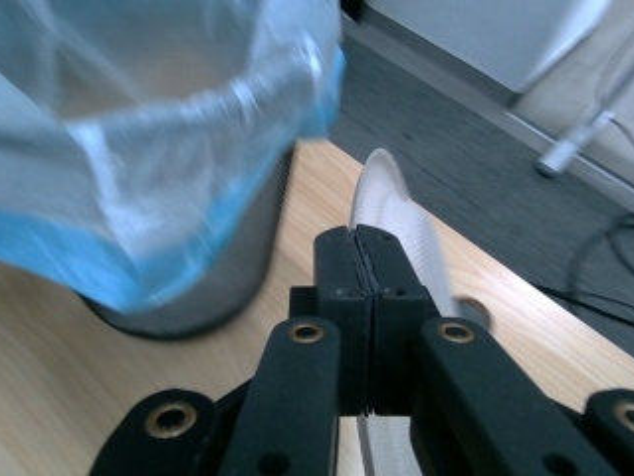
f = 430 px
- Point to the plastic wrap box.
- The camera can't see the plastic wrap box from here.
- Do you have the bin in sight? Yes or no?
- yes
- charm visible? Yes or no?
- no
